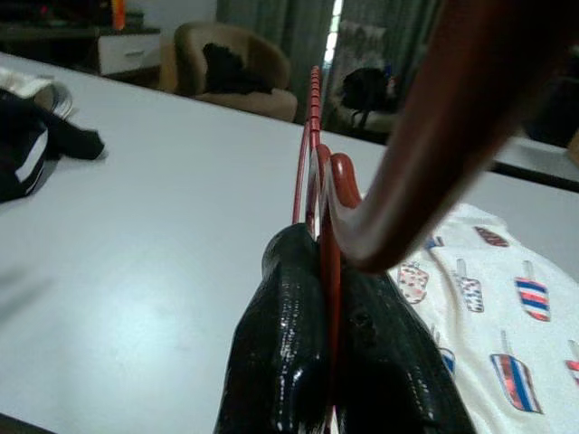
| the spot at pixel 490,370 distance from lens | 12.6in |
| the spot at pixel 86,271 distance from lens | 13.6in |
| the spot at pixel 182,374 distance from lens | 10.8in |
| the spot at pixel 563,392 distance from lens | 12.3in |
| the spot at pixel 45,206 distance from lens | 16.4in |
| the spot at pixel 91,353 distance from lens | 10.9in |
